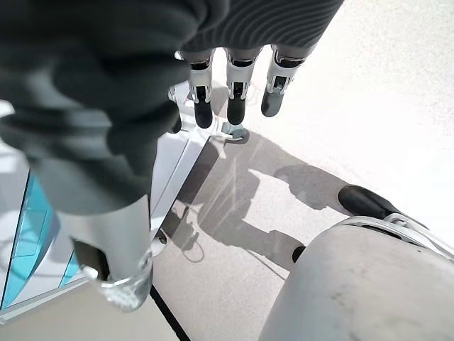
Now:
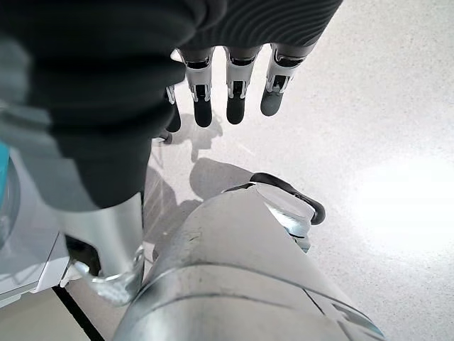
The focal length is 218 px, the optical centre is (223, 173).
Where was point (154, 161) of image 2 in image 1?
[229, 157]
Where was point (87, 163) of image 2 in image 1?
on the gripper
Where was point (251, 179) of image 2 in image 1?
[340, 190]
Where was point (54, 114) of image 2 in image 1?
on the gripper
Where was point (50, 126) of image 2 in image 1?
on the gripper
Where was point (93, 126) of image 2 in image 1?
on the gripper
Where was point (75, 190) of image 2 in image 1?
on the gripper
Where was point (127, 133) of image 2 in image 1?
on the gripper
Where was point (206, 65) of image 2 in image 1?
on the gripper
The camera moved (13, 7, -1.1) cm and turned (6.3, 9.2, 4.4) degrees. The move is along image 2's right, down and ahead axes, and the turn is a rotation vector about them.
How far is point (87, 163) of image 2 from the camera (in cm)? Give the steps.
In image 1: it moves with the camera, so can't triangulate
Depth ≈ 4.8 cm
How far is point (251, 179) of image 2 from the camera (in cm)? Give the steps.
In image 1: (340, 190)
Lens distortion: small
Corrected for the turn = (340, 190) rotated by (-6.3, -9.2, -4.4) degrees = (301, 205)
Shift in x = 301 - 251 = 50 px
Pixels from centre = 301 - 223 = 78 px
Depth = (focal length × move right - pixels from centre × move ahead) / shift = (218 × 13 - 78 × (-1.1)) / 50 = (2834 - (-85.8)) / 50 = 2919.8 / 50 = 58.4 cm
